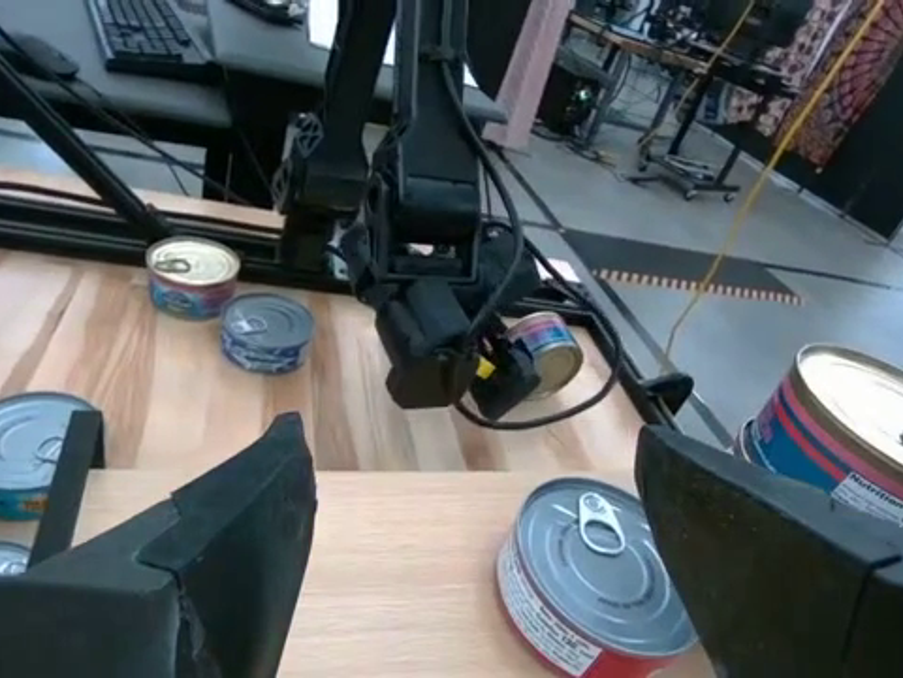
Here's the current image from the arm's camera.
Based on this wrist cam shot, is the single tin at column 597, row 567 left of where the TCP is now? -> No.
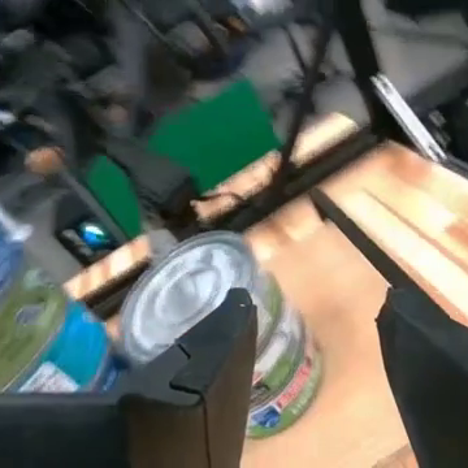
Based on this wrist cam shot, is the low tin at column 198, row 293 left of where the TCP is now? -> Yes.
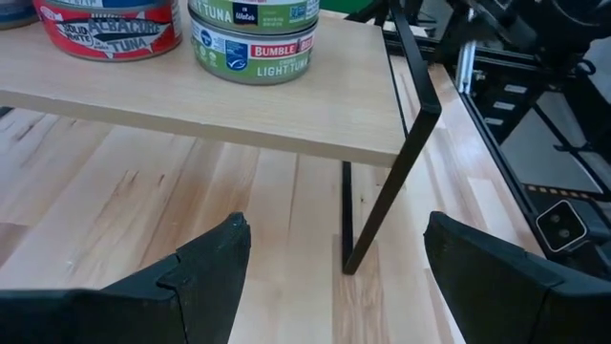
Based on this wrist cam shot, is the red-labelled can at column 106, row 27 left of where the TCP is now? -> Yes.
